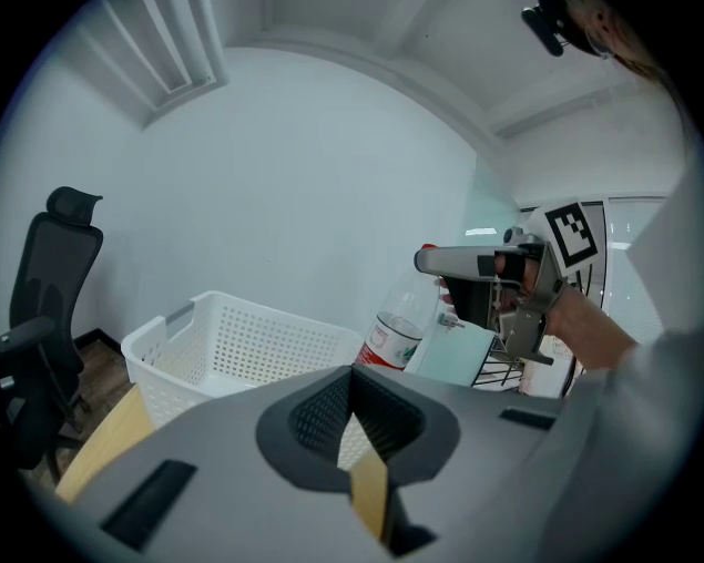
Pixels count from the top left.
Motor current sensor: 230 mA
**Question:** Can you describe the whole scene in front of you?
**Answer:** A white perforated basket sits on a light wooden surface in a room with plain pale walls, with a black office chair to the left. On the right, a person's hand holds a gripper device with a black-and-white square marker on it, next to a clear bottle with a red and white label. Part of a grey gripper fills the bottom of the view.

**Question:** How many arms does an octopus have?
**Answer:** Eight

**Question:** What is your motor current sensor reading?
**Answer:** My motor current sensor reads 230 mA.

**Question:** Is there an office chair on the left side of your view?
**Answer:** Yes, there is.

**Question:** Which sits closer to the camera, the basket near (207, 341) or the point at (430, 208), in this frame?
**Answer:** basket near (207, 341)

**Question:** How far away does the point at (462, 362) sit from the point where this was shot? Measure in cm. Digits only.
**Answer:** 126.6

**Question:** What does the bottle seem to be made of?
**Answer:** Clear plastic

